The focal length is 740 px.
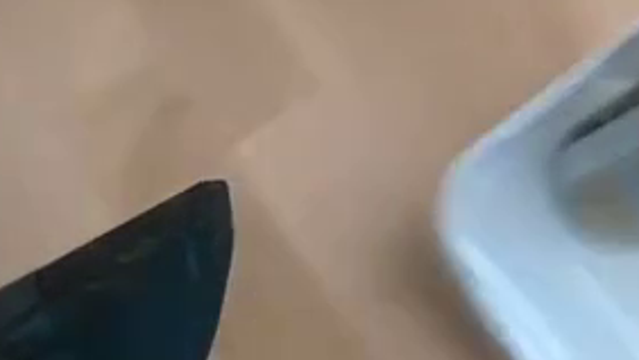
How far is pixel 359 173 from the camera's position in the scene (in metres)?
0.300

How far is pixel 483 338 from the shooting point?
0.951ft

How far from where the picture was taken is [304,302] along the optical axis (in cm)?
29.1

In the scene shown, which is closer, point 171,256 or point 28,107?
point 171,256

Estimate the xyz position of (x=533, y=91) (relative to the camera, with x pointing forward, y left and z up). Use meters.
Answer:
(0.309, -0.092, 0.038)

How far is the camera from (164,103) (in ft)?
0.989

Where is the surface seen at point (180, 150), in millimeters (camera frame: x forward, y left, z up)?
(299, 54, 12)

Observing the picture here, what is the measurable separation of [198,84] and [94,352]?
0.783 feet

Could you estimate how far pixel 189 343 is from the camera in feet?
0.306

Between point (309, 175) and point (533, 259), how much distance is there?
0.095 metres

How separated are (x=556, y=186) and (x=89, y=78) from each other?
191 mm

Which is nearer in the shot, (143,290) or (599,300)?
(143,290)

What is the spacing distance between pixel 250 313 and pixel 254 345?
1.2 centimetres

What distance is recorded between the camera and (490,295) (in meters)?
0.289

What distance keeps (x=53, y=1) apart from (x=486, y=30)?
0.594ft

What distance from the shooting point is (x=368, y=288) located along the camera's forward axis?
0.959 ft

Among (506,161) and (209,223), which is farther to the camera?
(506,161)

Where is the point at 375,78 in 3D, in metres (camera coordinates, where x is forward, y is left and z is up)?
(0.307, -0.024, 0.043)

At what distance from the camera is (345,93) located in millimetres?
305

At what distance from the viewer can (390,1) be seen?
0.313 meters

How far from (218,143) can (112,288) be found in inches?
8.90
